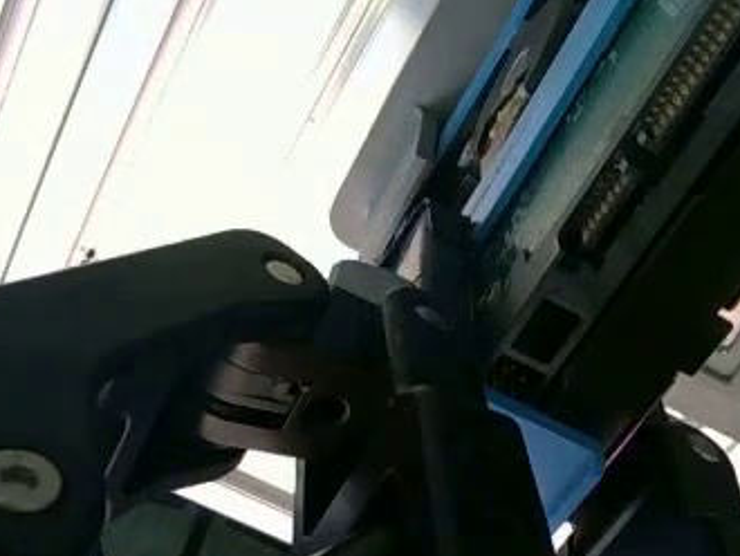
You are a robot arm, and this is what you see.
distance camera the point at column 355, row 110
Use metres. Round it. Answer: Estimated at 0.26m.
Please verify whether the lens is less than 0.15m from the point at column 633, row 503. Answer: yep
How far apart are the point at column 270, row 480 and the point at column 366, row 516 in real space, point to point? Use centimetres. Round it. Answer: Best guess: 23cm.
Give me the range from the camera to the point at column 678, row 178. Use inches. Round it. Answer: Roughly 4in from the viewpoint.
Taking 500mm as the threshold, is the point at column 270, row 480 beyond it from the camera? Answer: nope
